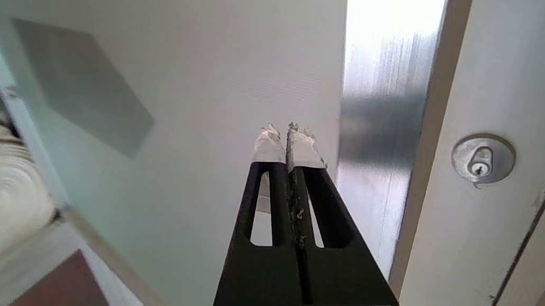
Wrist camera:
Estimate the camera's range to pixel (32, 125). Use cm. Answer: Around 50.6 cm.
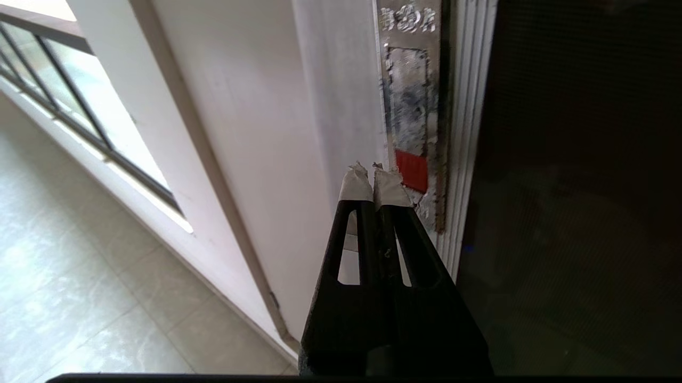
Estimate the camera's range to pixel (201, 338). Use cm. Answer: Around 163.2 cm.
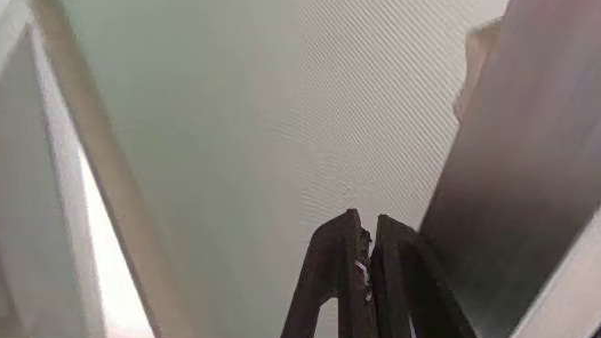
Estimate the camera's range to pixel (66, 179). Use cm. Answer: Around 85.5 cm.
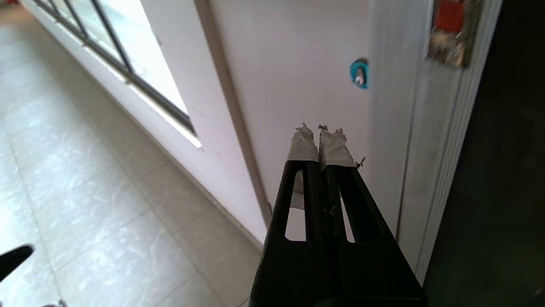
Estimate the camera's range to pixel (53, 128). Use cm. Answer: Around 293.8 cm.
